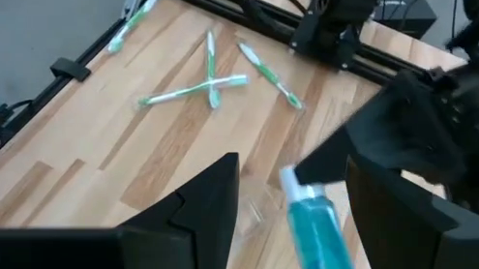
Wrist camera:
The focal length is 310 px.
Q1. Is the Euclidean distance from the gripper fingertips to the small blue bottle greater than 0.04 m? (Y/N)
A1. Y.

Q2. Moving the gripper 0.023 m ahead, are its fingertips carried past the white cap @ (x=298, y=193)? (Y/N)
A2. N.

